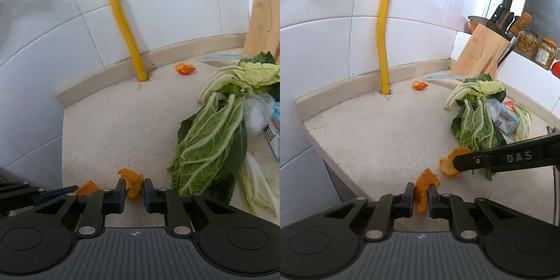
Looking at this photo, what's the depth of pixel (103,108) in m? Around 0.290 m.
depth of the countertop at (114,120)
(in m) Around 0.260 m.
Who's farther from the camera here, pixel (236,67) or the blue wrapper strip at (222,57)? The blue wrapper strip at (222,57).
